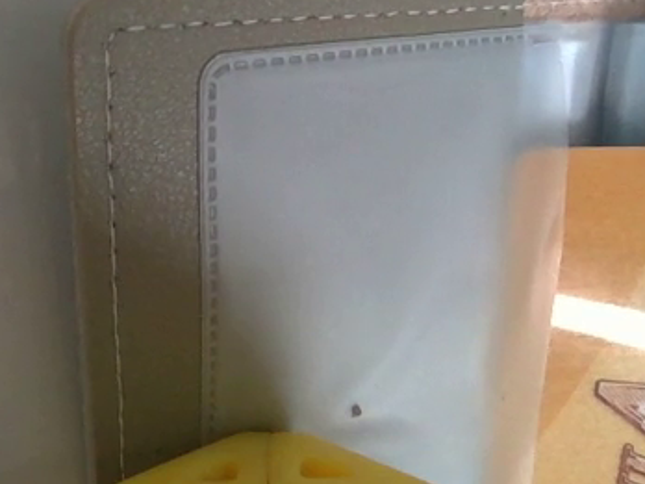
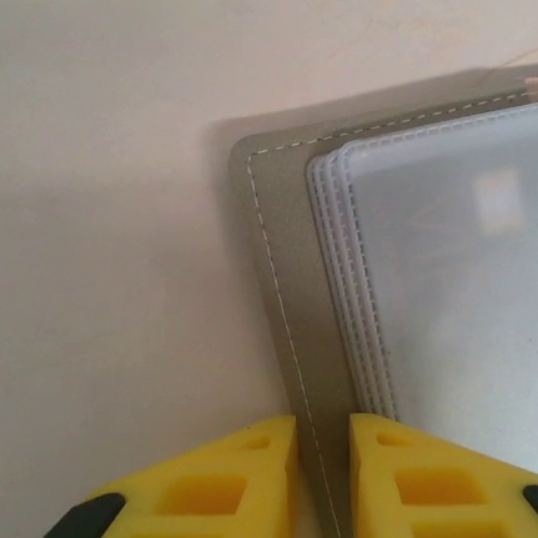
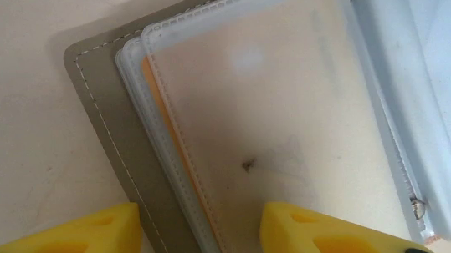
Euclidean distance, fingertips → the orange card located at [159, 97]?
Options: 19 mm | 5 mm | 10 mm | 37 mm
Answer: 37 mm
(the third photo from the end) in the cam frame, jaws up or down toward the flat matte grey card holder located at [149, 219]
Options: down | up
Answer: up
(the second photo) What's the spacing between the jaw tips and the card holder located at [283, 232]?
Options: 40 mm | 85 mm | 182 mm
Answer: 40 mm
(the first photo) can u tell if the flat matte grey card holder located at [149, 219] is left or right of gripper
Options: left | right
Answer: left
